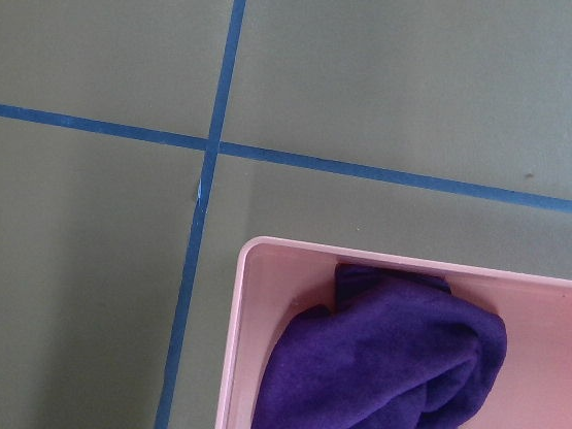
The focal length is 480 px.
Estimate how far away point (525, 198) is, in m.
0.40
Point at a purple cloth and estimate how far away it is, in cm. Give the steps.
Location: (408, 356)
Edge pixels: (275, 347), (505, 347)
Apparent size = 505 - 275 = 230 px
Physical size ≈ 17.6 cm
Distance = focal length · physical size / apparent size = 480 · 17.6 / 230 = 36.7 cm
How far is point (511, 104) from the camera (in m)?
0.41
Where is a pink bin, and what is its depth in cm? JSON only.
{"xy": [284, 276], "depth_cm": 38.1}
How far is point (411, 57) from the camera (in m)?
0.41
